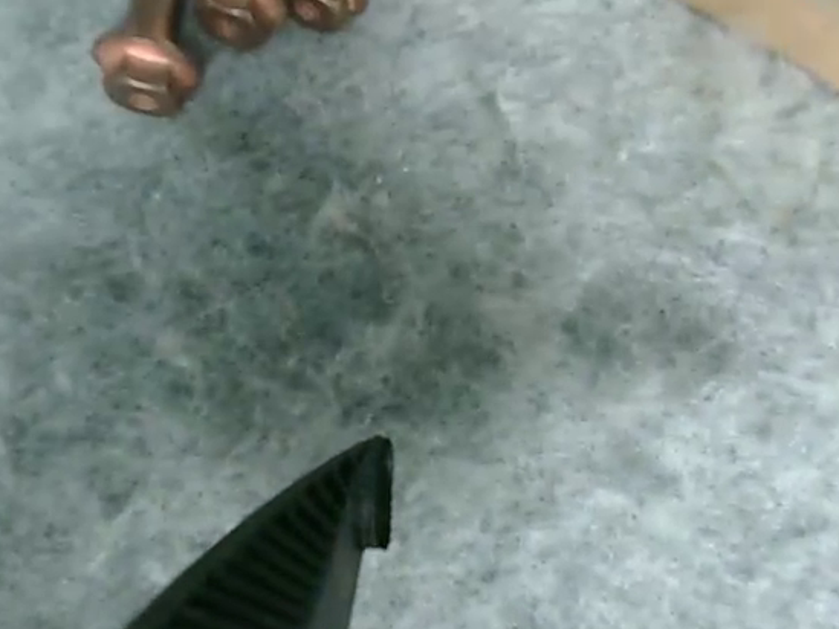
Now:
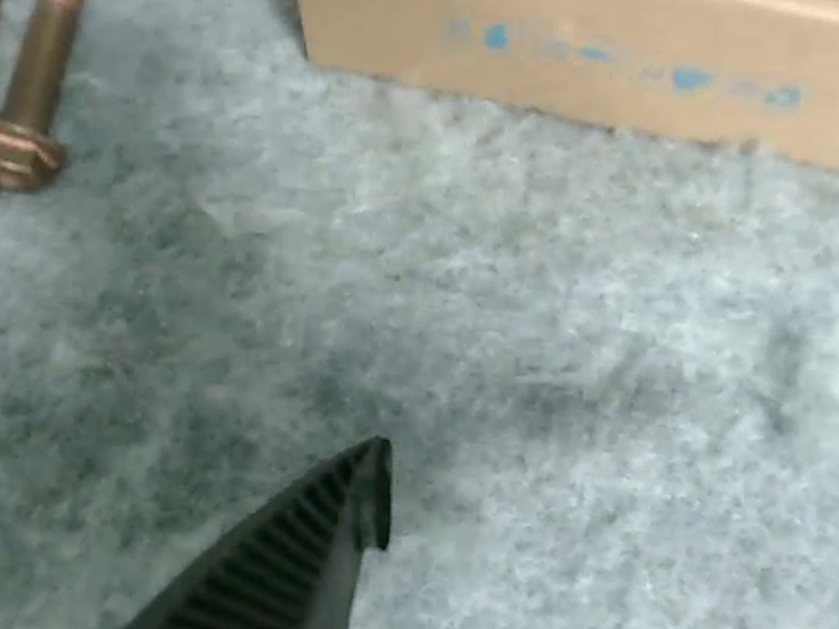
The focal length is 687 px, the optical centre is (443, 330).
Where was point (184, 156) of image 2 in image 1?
[478, 37]
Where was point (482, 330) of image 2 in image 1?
[738, 313]
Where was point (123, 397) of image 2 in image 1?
[371, 272]
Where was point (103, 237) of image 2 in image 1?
[383, 100]
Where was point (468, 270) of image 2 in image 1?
[739, 247]
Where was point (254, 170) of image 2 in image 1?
[545, 74]
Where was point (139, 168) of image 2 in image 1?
[431, 37]
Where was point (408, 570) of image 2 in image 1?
[607, 529]
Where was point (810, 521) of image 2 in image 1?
out of view
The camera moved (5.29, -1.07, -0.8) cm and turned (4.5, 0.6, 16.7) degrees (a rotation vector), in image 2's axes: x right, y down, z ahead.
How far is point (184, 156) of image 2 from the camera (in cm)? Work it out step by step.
In image 1: (478, 37)
Lens distortion: small
With the camera's turn undone = (478, 37) rotated by (-4.5, -0.6, -16.7) degrees = (394, 101)
Shift in x = 394 − 184 = 210 px
Pixels from centre = 394 − 443 = -49 px
Depth = (focal length × move right − pixels from centre × move ahead) / shift = (687 × 5.29 − (-49) × (-0.8)) / 210 = (3634.23 − 39.2) / 210 = 3595.03 / 210 = 17.1 cm
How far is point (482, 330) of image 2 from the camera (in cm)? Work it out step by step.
In image 1: (738, 313)
Lens distortion: small
With the camera's turn undone = (738, 313) rotated by (-4.5, -0.6, -16.7) degrees = (719, 284)
Shift in x = 719 − 482 = 237 px
Pixels from centre = 719 − 443 = 276 px
Depth = (focal length × move right − pixels from centre × move ahead) / shift = (687 × 5.29 − 276 × (-0.8)) / 237 = (3634.23 − (-220.8)) / 237 = 3855.03 / 237 = 16.3 cm
